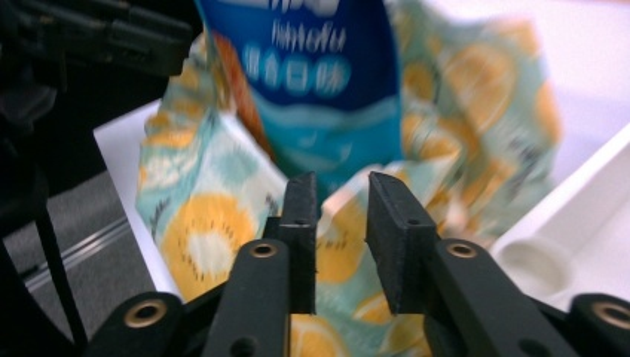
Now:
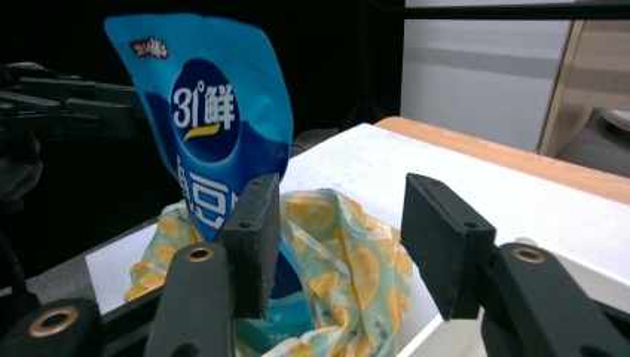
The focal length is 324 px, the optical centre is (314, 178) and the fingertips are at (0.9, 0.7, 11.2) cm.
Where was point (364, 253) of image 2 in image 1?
[478, 56]
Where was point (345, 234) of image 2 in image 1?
[438, 43]
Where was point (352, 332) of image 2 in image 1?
[456, 174]
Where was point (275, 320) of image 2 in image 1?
[341, 156]
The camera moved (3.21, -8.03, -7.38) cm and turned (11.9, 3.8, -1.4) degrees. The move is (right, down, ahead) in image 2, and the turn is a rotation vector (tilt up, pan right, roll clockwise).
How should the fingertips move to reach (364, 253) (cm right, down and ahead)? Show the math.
Same point in image 1: (478, 56)
Lens distortion: small
Corrected for the turn = (478, 56) rotated by (-11.9, -3.8, 1.4) degrees = (446, 134)
Parallax in y = 134 − 253 = -119 px
Pixels from centre = 134 − 178 = -44 px
Depth = (focal length × move down − pixels from centre × move ahead) / parallax = (324 × (-8.03) − (-44) × (-7.38)) / (-119) = (-2601.72 − 324.72) / (-119) = -2926.44 / (-119) = 24.6 cm
Right of the camera = (x − centre x) × depth / focal length = (364 − 314) × 24.6 / 324 = 3.8 cm
Down from the camera = (y − centre y) × depth / focal length = (253 − 178) × 24.6 / 324 = 5.7 cm
From the fingertips = (right, down, depth) − fingertips = (3.8, 5.7, 24.6) − (0.9, 0.7, 11.2) = (2.9, 5.0, 13.4) cm
Would the fingertips close on that exact spot? no
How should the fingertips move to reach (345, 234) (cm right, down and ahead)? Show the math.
Same point in image 1: (438, 43)
Lens distortion: small
Corrected for the turn = (438, 43) rotated by (-11.9, -3.8, 1.4) degrees = (410, 121)
Parallax in y = 121 − 234 = -113 px
Pixels from centre = 121 − 178 = -57 px
Depth = (focal length × move down − pixels from centre × move ahead) / parallax = (324 × (-8.03) − (-57) × (-7.38)) / (-113) = (-2601.72 − 420.66) / (-113) = -3022.38 / (-113) = 26.7 cm
Right of the camera = (x − centre x) × depth / focal length = (345 − 314) × 26.7 / 324 = 2.6 cm
Down from the camera = (y − centre y) × depth / focal length = (234 − 178) × 26.7 / 324 = 4.6 cm
From the fingertips = (right, down, depth) − fingertips = (2.6, 4.6, 26.7) − (0.9, 0.7, 11.2) = (1.7, 3.9, 15.5) cm
Would the fingertips close on that exact spot? no
